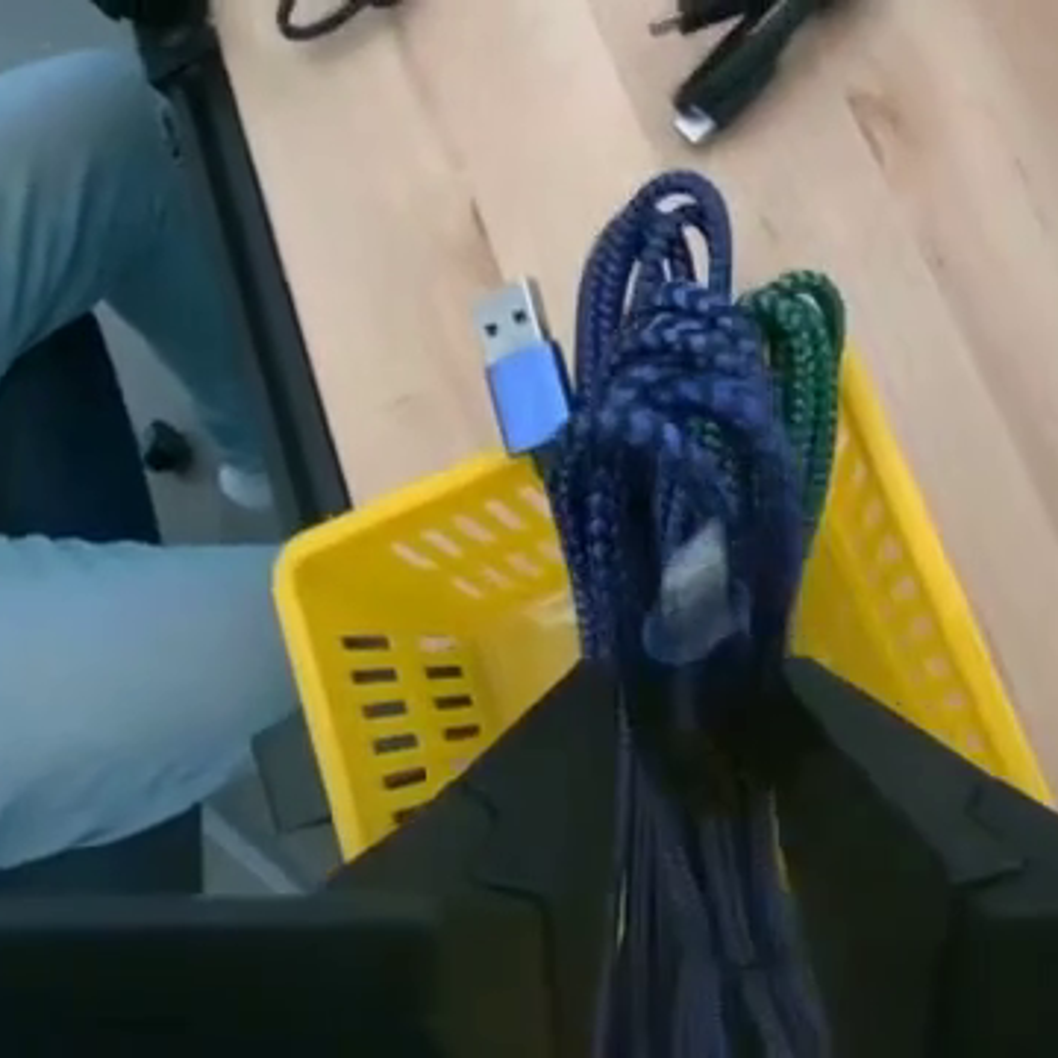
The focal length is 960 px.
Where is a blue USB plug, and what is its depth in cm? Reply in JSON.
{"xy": [527, 371], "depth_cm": 16.3}
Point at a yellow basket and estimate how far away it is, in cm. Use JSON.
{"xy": [421, 586], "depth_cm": 20.1}
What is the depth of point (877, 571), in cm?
18.1
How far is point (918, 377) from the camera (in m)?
0.211
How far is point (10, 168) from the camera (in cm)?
67.0
